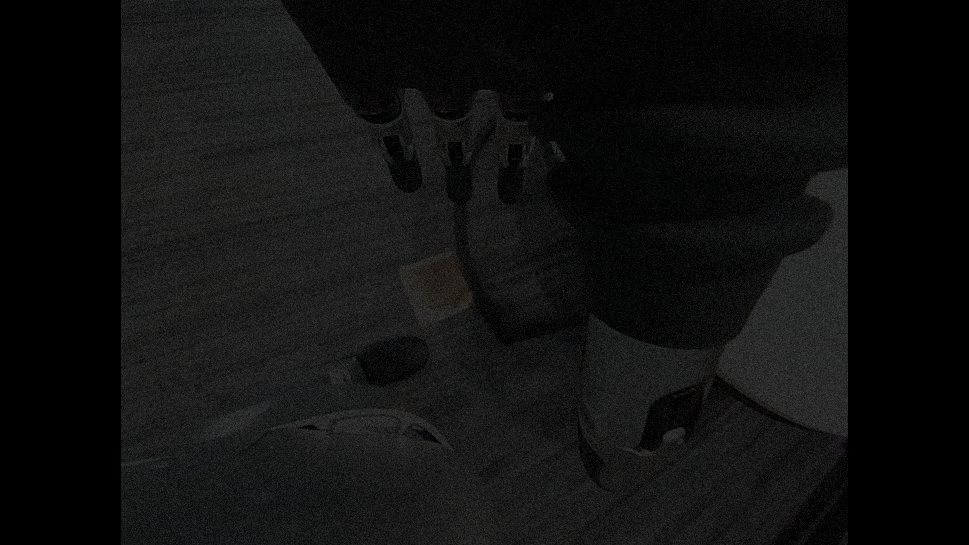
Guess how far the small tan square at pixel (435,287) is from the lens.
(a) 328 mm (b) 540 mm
b
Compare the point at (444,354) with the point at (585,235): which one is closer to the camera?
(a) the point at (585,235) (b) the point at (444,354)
a
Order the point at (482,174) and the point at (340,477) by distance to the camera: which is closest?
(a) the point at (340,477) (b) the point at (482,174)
a
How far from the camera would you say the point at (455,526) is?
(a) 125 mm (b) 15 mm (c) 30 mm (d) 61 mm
a
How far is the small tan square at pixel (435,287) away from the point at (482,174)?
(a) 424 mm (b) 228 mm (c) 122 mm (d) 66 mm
b
